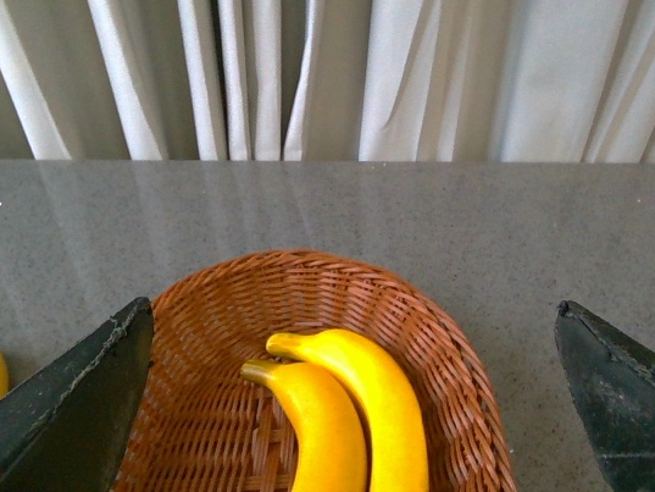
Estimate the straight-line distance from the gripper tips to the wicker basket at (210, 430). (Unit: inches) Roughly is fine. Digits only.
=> 10
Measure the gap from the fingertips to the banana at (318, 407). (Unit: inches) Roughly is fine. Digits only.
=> 8
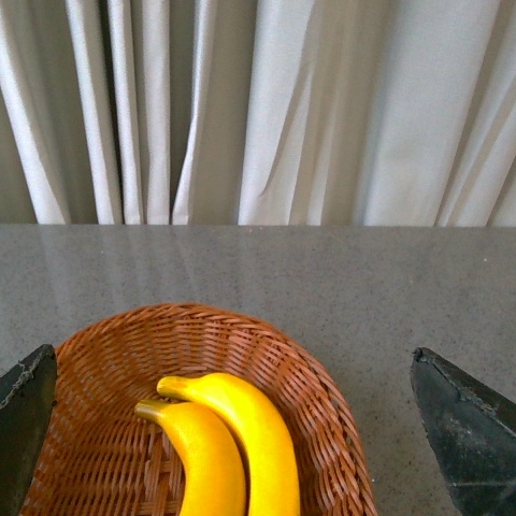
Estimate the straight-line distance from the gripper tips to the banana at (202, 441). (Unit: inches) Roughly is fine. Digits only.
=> 8
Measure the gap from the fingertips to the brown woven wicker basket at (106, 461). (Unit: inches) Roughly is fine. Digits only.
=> 10
